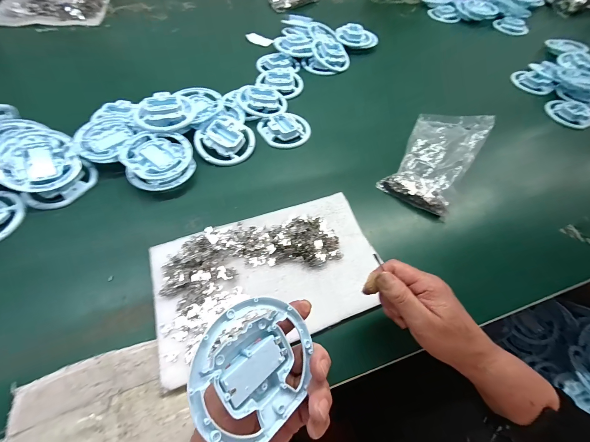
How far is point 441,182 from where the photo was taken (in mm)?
466

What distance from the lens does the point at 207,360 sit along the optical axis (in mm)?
195

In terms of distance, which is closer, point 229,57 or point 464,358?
point 464,358

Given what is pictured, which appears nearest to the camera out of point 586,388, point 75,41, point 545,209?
point 586,388

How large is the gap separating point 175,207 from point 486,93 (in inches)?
47.77

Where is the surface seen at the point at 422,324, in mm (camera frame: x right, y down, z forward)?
(125, 102, 272)

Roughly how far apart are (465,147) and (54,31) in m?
1.07

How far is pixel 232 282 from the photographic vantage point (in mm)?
369

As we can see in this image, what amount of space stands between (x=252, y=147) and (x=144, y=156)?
18.4cm

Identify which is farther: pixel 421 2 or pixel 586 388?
pixel 421 2

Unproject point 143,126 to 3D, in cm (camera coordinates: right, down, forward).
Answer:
(-26.6, -16.5, 48.3)

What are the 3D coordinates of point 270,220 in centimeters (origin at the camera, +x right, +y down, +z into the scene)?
(-3.8, -0.1, 42.8)

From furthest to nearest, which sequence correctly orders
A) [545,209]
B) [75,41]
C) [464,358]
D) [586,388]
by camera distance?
[545,209] > [75,41] > [586,388] > [464,358]

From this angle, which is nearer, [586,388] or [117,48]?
[586,388]

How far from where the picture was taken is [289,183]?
1.750ft

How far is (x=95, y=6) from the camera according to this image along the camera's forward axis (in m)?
0.81

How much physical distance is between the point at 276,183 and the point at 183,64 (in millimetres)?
606

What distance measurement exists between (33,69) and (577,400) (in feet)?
5.03

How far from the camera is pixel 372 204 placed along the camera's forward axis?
0.49 meters

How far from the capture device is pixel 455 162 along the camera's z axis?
495 mm

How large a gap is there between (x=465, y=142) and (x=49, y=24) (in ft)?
3.56

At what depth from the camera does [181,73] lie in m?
0.86

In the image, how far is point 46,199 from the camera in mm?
434
